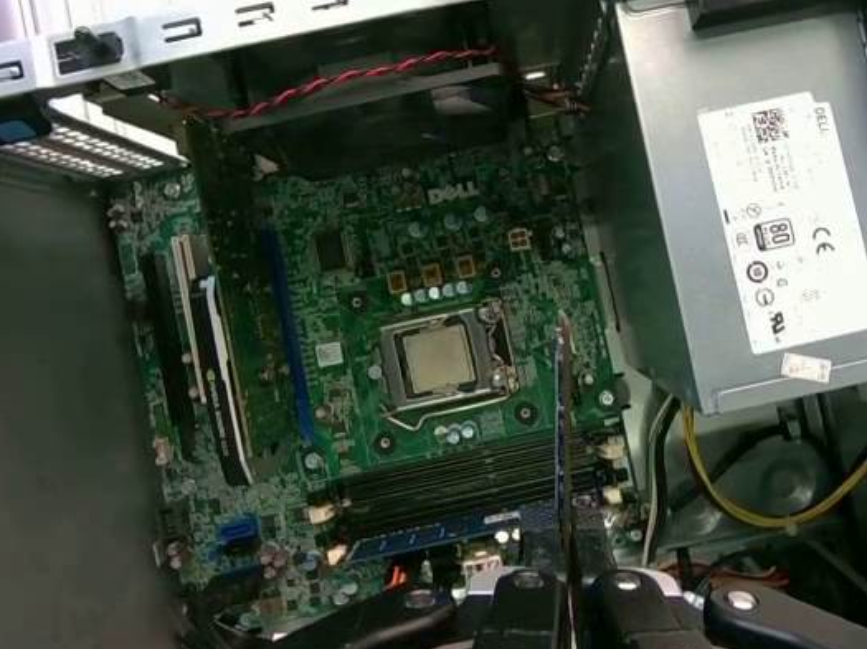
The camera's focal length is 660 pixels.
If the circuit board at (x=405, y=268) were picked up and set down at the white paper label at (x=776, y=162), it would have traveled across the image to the right.
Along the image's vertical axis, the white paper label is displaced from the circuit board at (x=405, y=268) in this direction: up.
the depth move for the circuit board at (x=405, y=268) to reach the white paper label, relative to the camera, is closer
